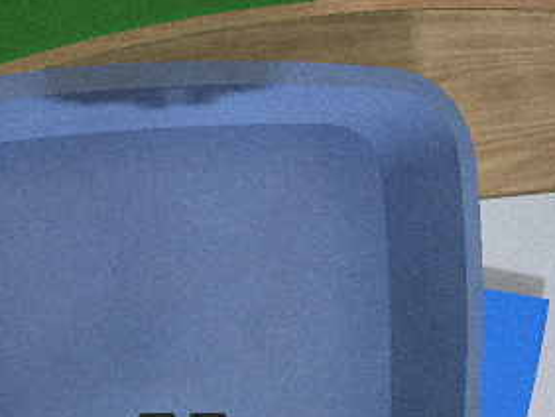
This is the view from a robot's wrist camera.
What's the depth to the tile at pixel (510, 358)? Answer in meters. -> 0.239 meters.
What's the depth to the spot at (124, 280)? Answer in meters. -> 0.186 meters.
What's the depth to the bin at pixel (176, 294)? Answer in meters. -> 0.192 meters.
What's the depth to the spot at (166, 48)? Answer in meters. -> 0.201 meters.
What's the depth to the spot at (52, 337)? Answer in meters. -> 0.176 meters.
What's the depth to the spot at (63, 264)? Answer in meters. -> 0.180 meters.
